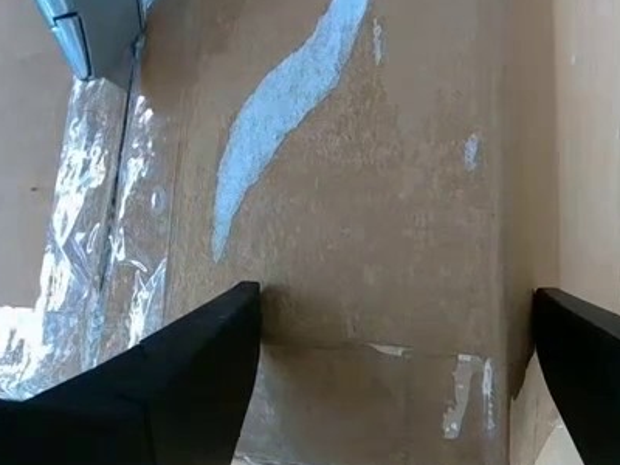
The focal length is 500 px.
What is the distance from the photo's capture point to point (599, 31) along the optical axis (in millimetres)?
164

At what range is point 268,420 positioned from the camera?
105 mm

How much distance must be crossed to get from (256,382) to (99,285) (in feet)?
0.192

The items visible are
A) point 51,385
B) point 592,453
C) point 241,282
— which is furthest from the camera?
point 51,385

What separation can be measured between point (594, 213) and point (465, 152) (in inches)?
3.61

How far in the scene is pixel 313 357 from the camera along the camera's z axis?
0.332 ft

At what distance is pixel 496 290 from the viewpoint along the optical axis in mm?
86

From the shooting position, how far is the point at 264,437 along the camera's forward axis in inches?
4.12

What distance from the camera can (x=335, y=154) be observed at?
0.350ft

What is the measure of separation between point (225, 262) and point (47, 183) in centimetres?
7.6

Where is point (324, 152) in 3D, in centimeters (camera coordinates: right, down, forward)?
(0.3, -1.7, 10.8)

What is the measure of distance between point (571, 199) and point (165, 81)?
0.132 meters

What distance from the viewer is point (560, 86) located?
6.62 inches

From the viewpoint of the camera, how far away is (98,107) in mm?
151

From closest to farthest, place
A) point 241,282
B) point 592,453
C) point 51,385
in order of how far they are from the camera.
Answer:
point 592,453
point 241,282
point 51,385

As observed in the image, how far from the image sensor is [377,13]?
0.346 feet

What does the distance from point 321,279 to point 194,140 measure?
52mm

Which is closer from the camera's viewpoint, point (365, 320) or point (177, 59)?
point (365, 320)

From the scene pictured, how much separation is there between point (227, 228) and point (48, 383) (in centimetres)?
7.0

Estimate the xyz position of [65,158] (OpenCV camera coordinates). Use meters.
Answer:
(-0.074, -0.022, 0.156)

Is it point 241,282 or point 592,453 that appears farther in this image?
point 241,282

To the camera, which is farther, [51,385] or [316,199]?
[51,385]

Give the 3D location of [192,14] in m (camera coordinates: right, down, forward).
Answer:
(-0.031, -0.058, 0.136)
